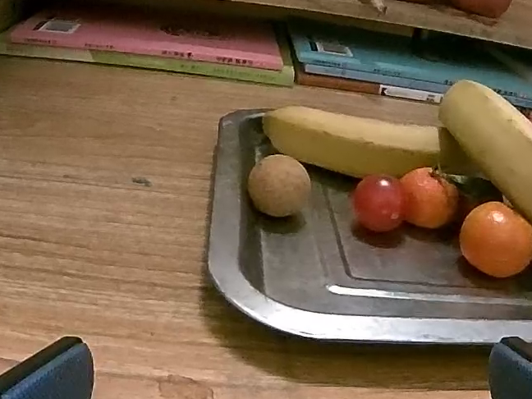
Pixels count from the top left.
- If the red grape seen at 377,197 marks the destination, how far should the small brown fruit seen at 277,182 travel left/right, up/down and forward/back as the camera sees it?
- right by 0.042 meters, down by 0.006 meters, forward by 0.005 meters
- Would the red grape be narrow enough to fit between fingers spread 0.05 meters apart?
- yes
- how far and which way, in camera directions (left/right, up/down, forward/back), is the metal tray seen at 318,279 from the orange fruit seen at 496,238?
- left by 0.072 meters, down by 0.014 meters, back by 0.011 meters
- Is the width of the small brown fruit seen at 277,182 over 0.05 meters?
- no
